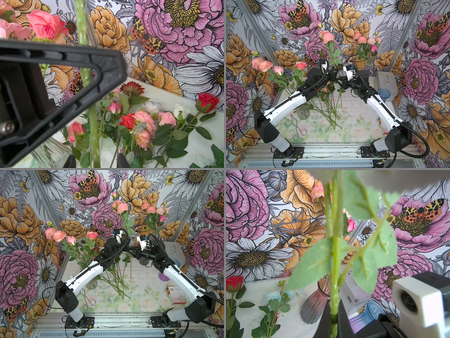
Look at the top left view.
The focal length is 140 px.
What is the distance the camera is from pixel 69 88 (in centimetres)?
79.6

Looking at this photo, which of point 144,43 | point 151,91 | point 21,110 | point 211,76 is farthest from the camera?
point 151,91

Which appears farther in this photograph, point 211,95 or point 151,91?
point 151,91

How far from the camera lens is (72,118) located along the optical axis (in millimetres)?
75

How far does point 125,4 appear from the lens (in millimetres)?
525

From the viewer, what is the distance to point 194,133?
46.2cm

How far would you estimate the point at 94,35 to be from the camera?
797 millimetres

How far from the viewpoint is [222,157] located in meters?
0.363

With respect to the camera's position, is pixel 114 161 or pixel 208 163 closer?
pixel 208 163

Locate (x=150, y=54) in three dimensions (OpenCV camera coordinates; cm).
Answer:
(15.5, -11.5, 58.9)

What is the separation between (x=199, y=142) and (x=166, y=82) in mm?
244

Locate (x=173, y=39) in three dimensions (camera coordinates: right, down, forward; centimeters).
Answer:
(20.0, -13.8, 47.6)

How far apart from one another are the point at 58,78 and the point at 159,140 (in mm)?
562

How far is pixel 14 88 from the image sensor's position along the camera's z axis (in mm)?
75

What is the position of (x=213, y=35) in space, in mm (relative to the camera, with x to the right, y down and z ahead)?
(265, -120, 395)

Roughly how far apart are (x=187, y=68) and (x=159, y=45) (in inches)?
4.75

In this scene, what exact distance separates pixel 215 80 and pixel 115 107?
0.336 meters

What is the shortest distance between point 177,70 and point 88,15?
51.3 centimetres

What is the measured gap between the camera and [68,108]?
0.075 meters

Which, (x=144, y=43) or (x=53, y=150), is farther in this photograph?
(x=144, y=43)

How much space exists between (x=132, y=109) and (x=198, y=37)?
319 millimetres

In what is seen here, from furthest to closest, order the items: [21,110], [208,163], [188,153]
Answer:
[188,153] → [208,163] → [21,110]

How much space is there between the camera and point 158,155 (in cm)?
41.0
